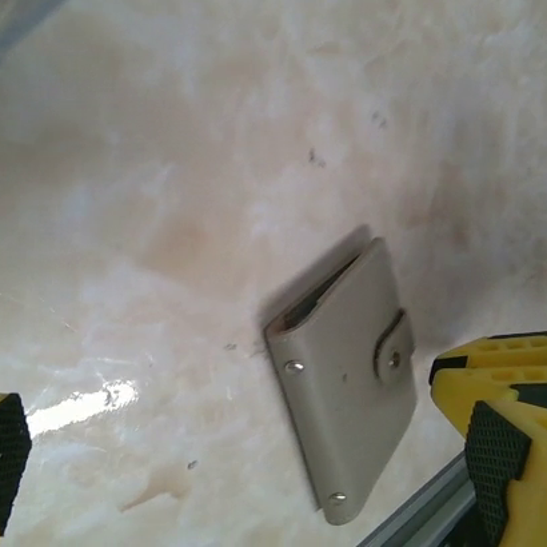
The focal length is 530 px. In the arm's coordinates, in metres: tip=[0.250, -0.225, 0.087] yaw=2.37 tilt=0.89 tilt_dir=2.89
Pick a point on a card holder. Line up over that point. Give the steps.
Card holder: at (342, 346)
Spot straight below the gripper: (51, 344)
Gap right in the image: about 0.116 m
Gap up in the image: about -0.021 m
Image right, in the arm's axes = (cos(yaw), sin(yaw)) = (cos(2.37), sin(2.37)) = (-0.717, 0.697)
Image up, in the arm's axes = (-sin(yaw), cos(yaw)) = (-0.697, -0.717)
Move = gap right * image right + gap up * image up = 0.116 * (-0.717, 0.697) + (-0.021) * (-0.697, -0.717) = (-0.069, 0.096) m
Target = tip + move = (0.250, -0.225) + (-0.069, 0.096) = (0.181, -0.129) m
Length of the move = sqrt((-0.069)^2 + 0.096^2) = 0.118 m
Lined up to begin with (within 0.02 m)? 0.118 >= 0.02, so no
